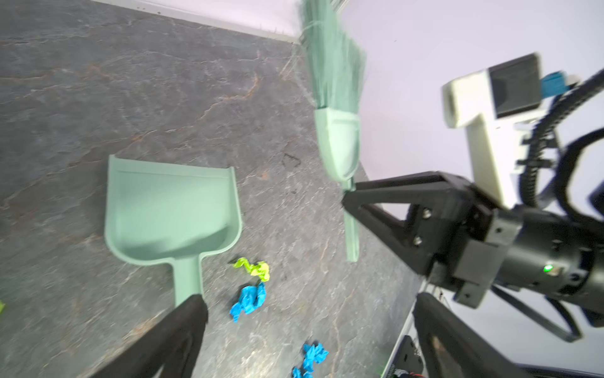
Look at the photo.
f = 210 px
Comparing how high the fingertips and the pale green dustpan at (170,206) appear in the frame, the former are lower.
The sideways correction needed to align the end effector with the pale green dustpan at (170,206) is 17.2 centimetres to the left.
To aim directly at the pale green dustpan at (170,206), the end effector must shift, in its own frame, down.
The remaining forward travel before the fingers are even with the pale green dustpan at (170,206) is 17.4 centimetres.
